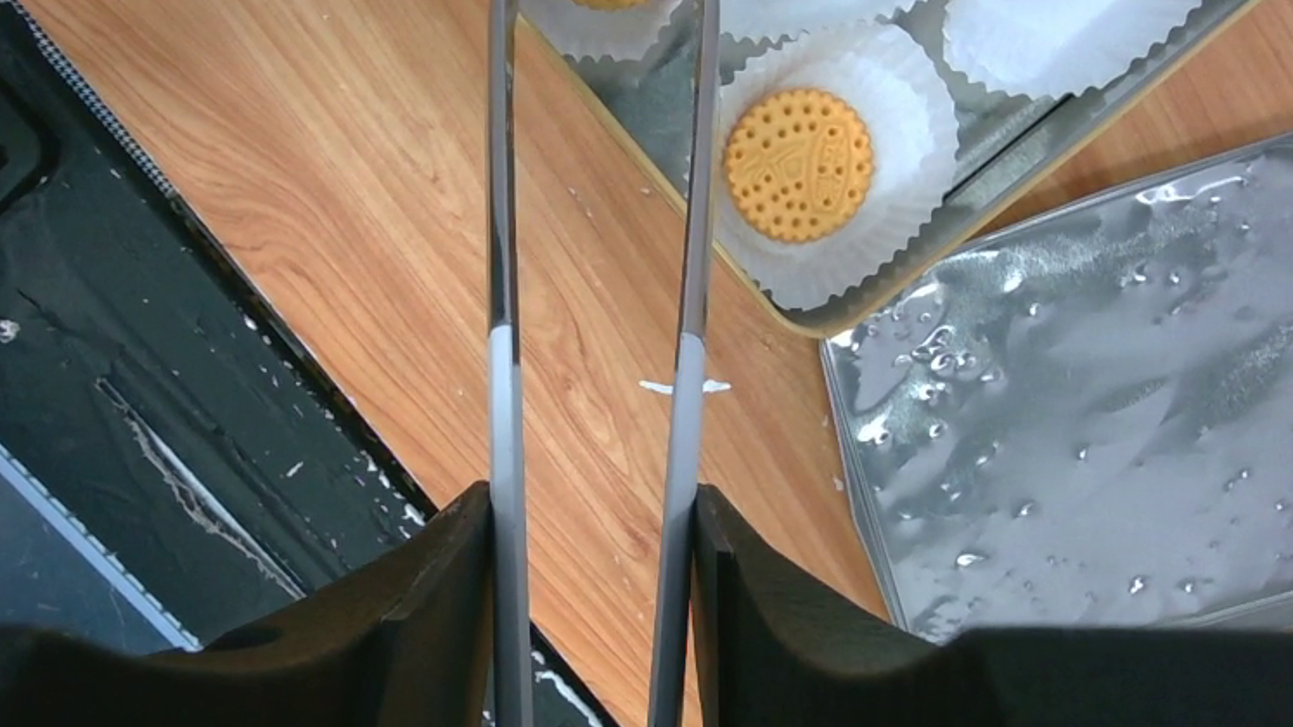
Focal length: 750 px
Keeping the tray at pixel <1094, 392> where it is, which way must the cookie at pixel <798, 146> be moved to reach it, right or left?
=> Right.
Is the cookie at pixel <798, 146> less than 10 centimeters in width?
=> Yes.
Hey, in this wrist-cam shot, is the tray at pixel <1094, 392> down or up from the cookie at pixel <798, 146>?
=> Down.
